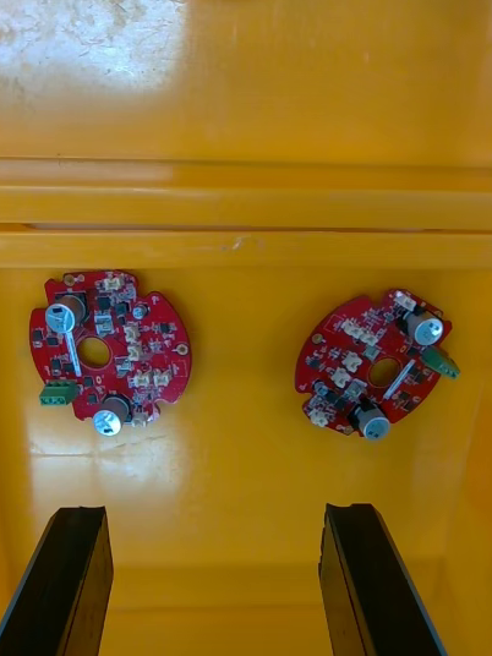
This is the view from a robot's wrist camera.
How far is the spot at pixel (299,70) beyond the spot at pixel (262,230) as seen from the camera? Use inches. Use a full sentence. From the viewpoint, the spot at pixel (299,70) is farther than the spot at pixel (262,230) by approximately 1.3 inches.
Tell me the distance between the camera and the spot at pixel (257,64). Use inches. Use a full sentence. The photo places the spot at pixel (257,64) at a depth of 8.6 inches.
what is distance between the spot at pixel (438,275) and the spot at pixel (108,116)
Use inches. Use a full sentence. The 3D distance between the spot at pixel (438,275) and the spot at pixel (108,116) comes to 7.6 inches.
